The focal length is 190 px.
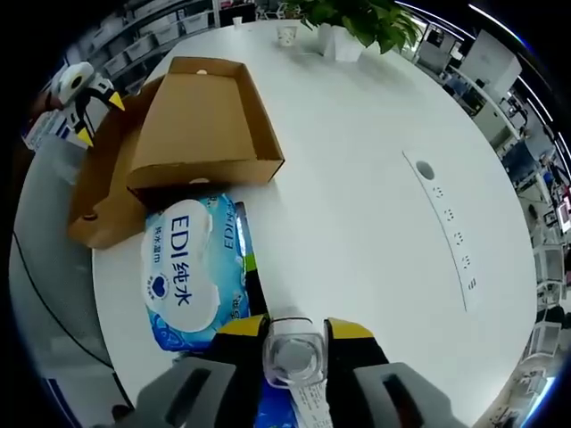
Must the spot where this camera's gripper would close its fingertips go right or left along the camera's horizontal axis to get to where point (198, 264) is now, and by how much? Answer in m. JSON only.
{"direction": "left", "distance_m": 0.083}

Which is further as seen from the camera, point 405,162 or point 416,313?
point 405,162

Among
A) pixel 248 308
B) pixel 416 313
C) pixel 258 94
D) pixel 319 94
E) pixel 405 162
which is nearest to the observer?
pixel 248 308

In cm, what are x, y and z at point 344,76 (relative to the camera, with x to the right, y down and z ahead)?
(12.6, -38.3, 33.8)

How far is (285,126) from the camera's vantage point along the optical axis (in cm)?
26.0

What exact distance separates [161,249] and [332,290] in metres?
0.172

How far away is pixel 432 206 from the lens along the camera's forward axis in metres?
0.235

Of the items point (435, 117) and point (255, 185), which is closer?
point (255, 185)

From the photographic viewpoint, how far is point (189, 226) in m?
0.138

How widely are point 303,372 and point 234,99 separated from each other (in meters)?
0.356

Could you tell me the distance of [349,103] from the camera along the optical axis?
0.294 metres

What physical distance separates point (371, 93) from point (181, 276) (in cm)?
48.2

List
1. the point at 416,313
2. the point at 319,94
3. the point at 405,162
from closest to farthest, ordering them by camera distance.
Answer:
the point at 416,313, the point at 405,162, the point at 319,94

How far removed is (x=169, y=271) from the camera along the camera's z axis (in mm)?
123

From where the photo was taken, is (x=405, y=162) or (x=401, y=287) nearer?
(x=401, y=287)

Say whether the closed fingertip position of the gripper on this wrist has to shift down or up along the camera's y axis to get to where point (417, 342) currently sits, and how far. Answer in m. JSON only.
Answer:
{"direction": "down", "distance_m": 0.091}

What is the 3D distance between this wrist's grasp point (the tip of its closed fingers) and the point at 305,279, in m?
0.066

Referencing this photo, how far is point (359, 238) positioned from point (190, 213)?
18.1cm

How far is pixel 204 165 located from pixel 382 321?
245 mm

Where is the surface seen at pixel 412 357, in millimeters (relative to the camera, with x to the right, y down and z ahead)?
(154, 165, 167)

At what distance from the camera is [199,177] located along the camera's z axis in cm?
15.8

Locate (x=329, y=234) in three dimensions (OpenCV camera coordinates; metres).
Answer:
(0.040, 0.004, 0.211)

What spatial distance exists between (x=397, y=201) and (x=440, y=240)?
3.66 inches

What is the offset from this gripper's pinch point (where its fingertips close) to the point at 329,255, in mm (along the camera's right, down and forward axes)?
(28, -28, 76)

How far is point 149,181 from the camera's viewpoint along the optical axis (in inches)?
4.99

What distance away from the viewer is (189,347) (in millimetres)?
118

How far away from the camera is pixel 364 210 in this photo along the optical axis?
22.3 centimetres
